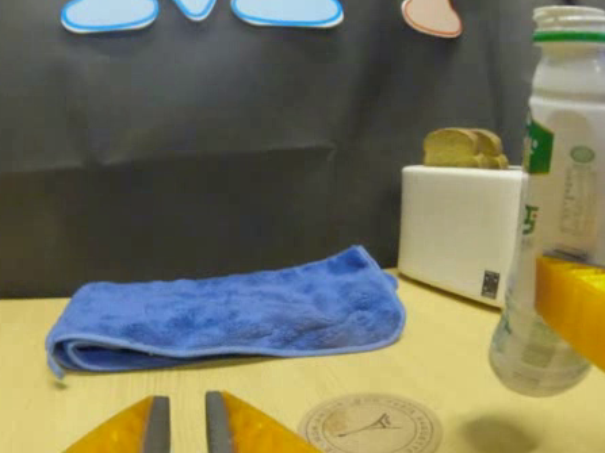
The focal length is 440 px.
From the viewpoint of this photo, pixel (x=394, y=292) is 49.1 cm away.
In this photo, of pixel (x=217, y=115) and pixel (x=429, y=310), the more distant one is pixel (x=217, y=115).
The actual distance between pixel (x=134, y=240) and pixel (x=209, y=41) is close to 35.0 cm.
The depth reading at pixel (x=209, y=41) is 57.9 cm.
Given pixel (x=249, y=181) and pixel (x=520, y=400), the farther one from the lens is pixel (x=249, y=181).
